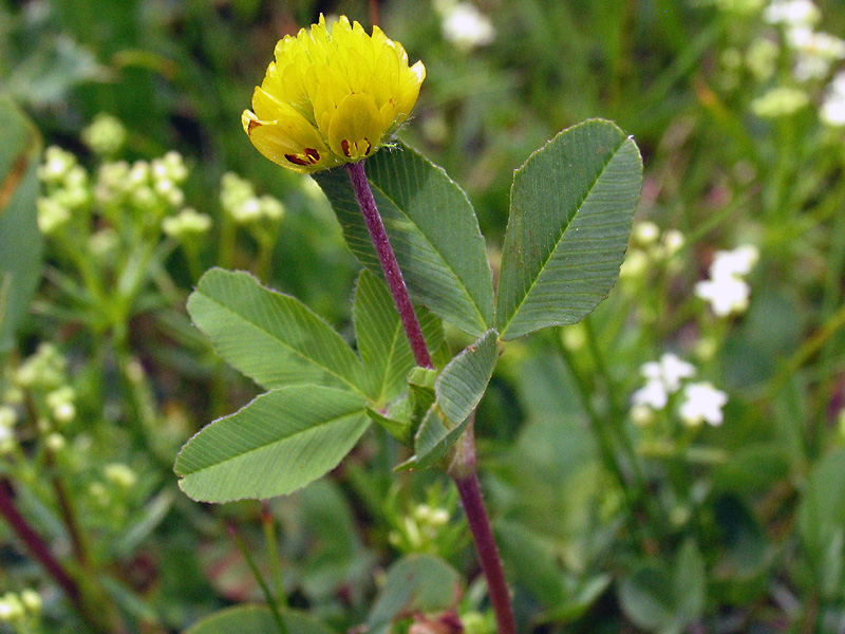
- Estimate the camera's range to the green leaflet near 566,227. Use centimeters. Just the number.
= 11
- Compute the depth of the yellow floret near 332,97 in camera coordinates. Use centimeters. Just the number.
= 9
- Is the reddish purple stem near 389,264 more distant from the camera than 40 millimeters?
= Yes.
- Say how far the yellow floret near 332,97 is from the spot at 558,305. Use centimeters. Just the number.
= 3
